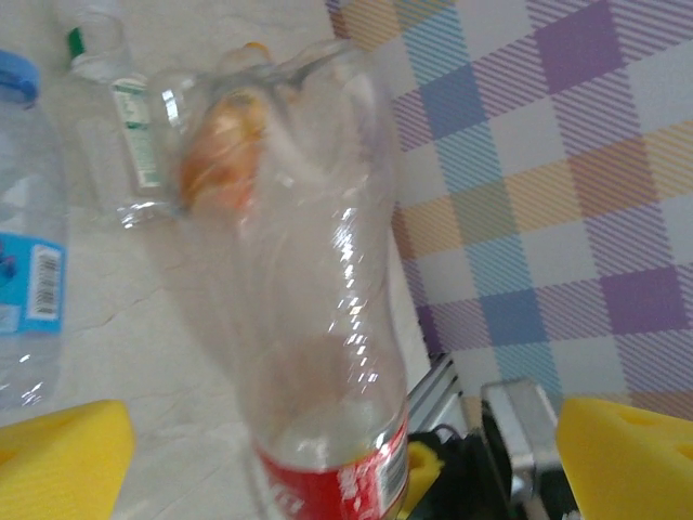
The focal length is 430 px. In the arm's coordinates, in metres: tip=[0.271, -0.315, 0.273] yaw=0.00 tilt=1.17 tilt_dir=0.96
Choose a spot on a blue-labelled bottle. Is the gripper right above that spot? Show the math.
Blue-labelled bottle: pixel (27, 271)
Going straight down, the gripper lands: left of the image
Gap right in the image ≈ -0.018 m (measured in the arm's xy plane; from this camera angle, the point appears right of the landing spot)
Gap up in the image ≈ 0.074 m
Image right, in the arm's axes = (cos(yaw), sin(yaw)) = (cos(0.00), sin(0.00)) = (1.000, 0.000)
Image up, in the arm's axes = (-sin(yaw), cos(yaw)) = (0.000, 1.000)
Move = gap right · image right + gap up · image up = -0.018 · (1.000, 0.000) + 0.074 · (0.000, 1.000) = (-0.018, 0.074) m
Goal = tip + move = (0.271, -0.315) + (-0.018, 0.074) = (0.253, -0.241) m
Distance to move = √((-0.018)² + 0.074²) = 0.076 m
Lined up (within 0.02 m)? 0.076 ≥ 0.02, so no
